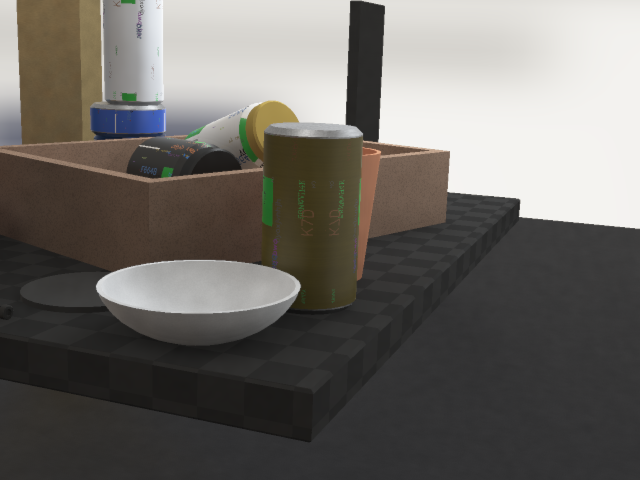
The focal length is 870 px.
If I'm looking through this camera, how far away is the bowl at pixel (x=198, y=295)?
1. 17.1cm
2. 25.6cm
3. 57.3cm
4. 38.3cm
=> 3. 57.3cm
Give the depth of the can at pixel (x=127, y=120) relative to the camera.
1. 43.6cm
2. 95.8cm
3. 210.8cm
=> 2. 95.8cm
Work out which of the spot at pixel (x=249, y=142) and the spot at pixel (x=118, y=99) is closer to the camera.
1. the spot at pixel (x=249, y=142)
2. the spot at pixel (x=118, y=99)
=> 1. the spot at pixel (x=249, y=142)
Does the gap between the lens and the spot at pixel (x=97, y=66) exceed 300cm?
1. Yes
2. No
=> 2. No
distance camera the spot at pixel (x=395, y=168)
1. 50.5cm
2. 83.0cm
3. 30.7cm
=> 2. 83.0cm
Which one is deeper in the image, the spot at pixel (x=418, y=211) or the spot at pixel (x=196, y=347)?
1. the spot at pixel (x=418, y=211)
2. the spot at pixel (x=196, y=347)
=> 1. the spot at pixel (x=418, y=211)
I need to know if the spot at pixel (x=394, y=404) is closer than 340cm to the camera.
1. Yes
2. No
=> 1. Yes
